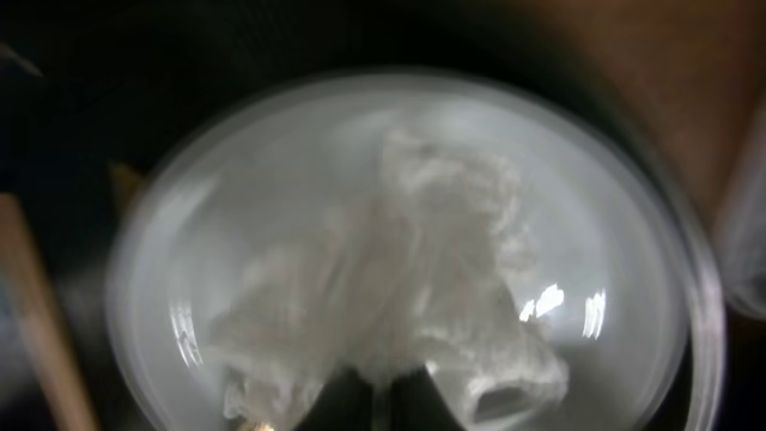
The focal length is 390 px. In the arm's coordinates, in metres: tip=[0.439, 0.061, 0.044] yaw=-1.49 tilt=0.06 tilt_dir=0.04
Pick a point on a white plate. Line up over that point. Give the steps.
White plate: pixel (278, 162)
Going straight down, the gripper lands at: (379, 268)
Error right in the image: about -0.032 m
Error up in the image: about 0.039 m
Image right, in the arm's axes = (cos(yaw), sin(yaw)) = (cos(-1.49), sin(-1.49)) = (0.081, -0.997)
Image up, in the arm's axes = (-sin(yaw), cos(yaw)) = (0.997, 0.081)
Move = error right * image right + error up * image up = -0.032 * (0.081, -0.997) + 0.039 * (0.997, 0.081) = (0.036, 0.035) m
New position = tip + move = (0.439, 0.061) + (0.036, 0.035) = (0.475, 0.096) m
Distance to move = sqrt(0.036^2 + 0.035^2) = 0.050 m
Lined up already (within 0.02 m)? 0.050 >= 0.02, so no
